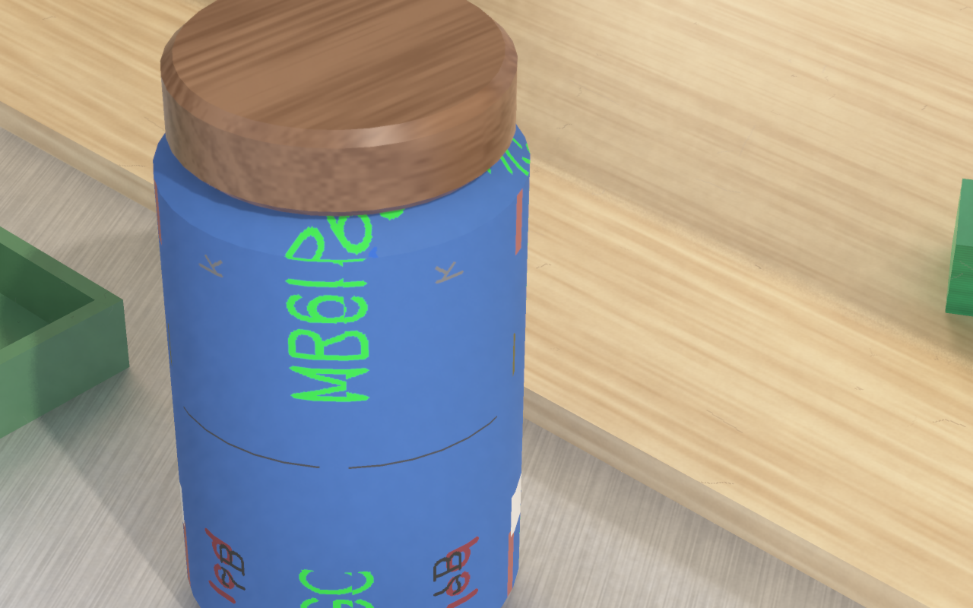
Input: Give the 3D distance separating the jar seen at (x=345, y=302) and point (x=957, y=289).
Output: around 17.7 cm
Input: Work out how far point (x=929, y=510) is from the camera's viewpoint.
Output: around 41.5 cm
Input: What distance separates the jar seen at (x=345, y=302) from the camera?
Output: around 33.6 cm
Input: How far into the scene is point (x=490, y=109), counting from the camera?
Output: around 33.5 cm
Input: In this picture, how far from the camera is point (x=449, y=37)?
Output: around 34.9 cm
Input: Between point (x=917, y=317) and point (x=927, y=346), how far is it?
Output: around 1.1 cm
